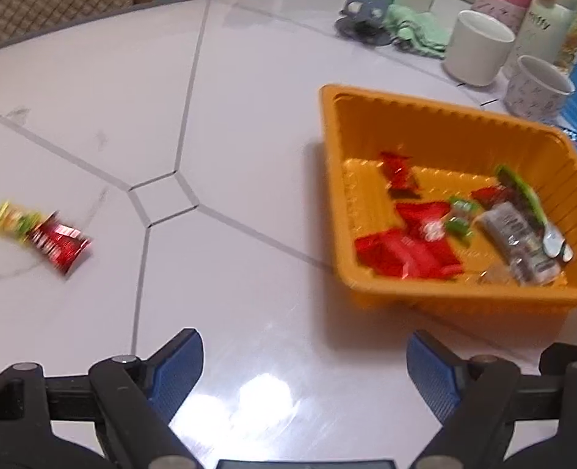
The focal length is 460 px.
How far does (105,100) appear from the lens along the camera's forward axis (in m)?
0.449

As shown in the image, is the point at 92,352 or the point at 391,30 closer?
the point at 92,352

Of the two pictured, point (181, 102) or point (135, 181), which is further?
point (181, 102)

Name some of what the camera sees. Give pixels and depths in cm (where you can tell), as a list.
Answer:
- small green sweet (463, 206): 39.6 cm
- orange tray (447, 103)
- grey sachet (516, 237): 37.2 cm
- table (12, 133): 40.1 cm

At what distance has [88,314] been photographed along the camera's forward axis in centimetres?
30.2

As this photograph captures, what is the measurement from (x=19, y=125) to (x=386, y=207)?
38.1 cm

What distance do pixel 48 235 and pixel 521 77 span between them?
1.832 ft

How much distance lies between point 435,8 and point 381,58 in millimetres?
288

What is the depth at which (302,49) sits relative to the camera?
56.6 cm

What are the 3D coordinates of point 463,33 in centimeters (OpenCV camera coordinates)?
(23.0, -26.7, 53.1)

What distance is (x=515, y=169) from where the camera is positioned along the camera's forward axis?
0.450 metres

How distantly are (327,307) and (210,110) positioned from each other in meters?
0.246

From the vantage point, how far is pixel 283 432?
273mm

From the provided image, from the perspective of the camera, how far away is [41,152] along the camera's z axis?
39.0 centimetres

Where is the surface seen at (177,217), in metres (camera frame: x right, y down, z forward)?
(-0.091, -0.014, 0.367)

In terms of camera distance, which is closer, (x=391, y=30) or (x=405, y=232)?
(x=405, y=232)

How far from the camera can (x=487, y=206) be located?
41.8 centimetres

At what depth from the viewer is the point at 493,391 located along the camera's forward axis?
82 mm
